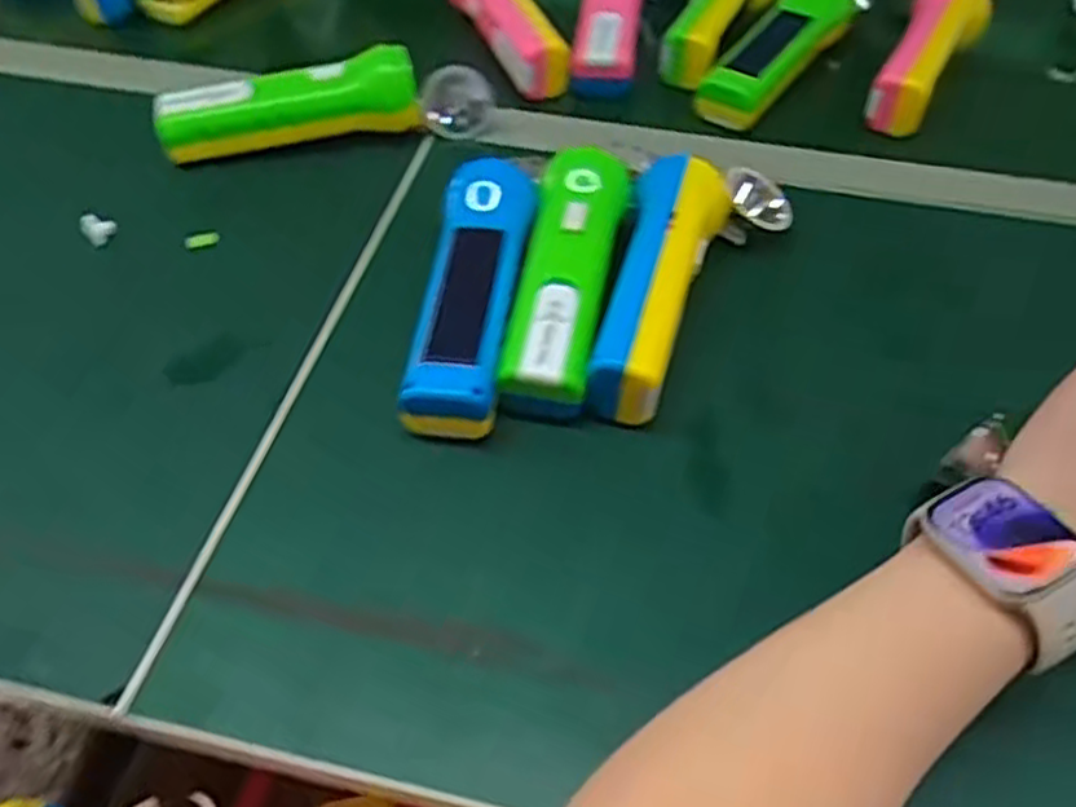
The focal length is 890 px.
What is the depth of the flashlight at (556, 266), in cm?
44.9
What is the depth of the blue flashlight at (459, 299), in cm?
44.1
